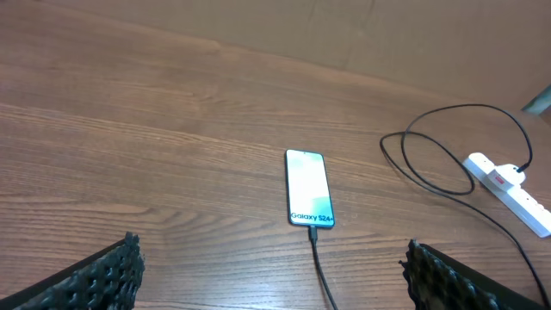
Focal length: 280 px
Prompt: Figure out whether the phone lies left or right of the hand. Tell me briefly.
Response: Right!

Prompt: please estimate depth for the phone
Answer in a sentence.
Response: It's about 18.4 inches away.

